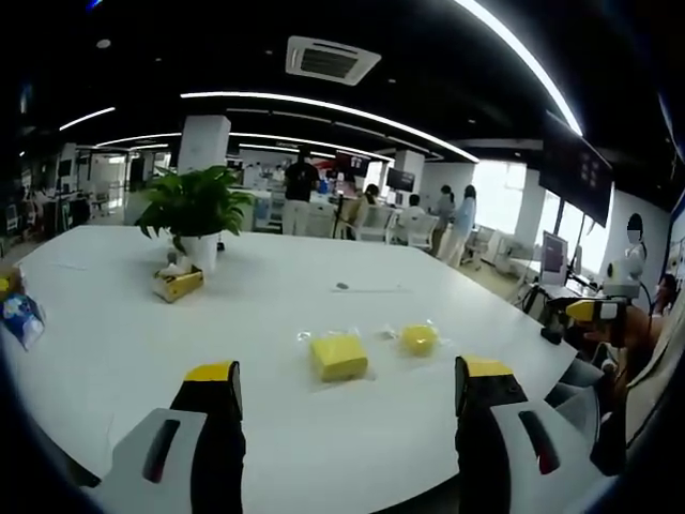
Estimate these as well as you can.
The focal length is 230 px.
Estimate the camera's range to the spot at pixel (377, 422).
272 mm
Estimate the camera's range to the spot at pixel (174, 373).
257 mm
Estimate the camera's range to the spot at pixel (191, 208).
480 mm
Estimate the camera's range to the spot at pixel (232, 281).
605 mm
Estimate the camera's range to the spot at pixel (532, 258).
3579 mm
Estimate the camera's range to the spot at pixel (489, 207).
4880 mm
